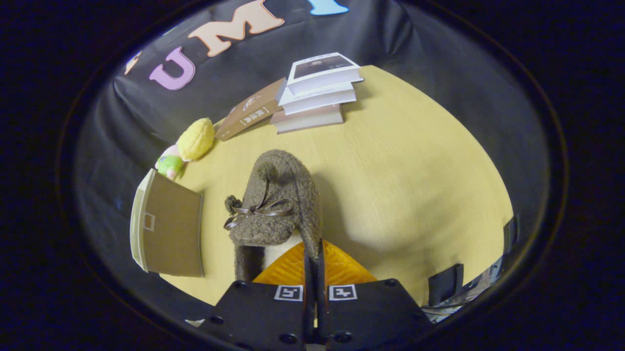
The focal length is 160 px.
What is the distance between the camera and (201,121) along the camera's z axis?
1.486 ft

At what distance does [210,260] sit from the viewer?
0.28m

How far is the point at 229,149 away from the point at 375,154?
403 mm

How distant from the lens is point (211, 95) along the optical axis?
1.925ft

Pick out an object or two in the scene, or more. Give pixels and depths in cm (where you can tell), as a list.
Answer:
- wooden table [415,185]: 21.9 cm
- yellow plush toy [196,140]: 41.4 cm
- fuzzy brown shoe [276,199]
- brown storage box [168,229]

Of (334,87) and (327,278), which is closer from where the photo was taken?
(327,278)

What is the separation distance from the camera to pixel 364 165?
26.3 centimetres

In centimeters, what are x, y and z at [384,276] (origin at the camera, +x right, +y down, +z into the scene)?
(9.6, 15.4, 17.4)

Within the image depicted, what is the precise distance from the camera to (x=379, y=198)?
0.23 metres

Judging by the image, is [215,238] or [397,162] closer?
[397,162]

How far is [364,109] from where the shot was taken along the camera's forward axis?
1.026 feet

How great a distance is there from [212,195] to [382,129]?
1.487ft

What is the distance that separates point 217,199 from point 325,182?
290 mm

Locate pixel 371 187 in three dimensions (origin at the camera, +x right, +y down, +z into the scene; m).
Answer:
(0.087, 0.010, 0.243)

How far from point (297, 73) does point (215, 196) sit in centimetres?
42.4

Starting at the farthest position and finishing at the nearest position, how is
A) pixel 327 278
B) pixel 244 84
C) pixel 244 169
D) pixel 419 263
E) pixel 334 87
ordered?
pixel 244 84 → pixel 244 169 → pixel 334 87 → pixel 419 263 → pixel 327 278

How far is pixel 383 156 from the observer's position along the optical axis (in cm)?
25.7

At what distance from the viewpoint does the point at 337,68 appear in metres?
0.27
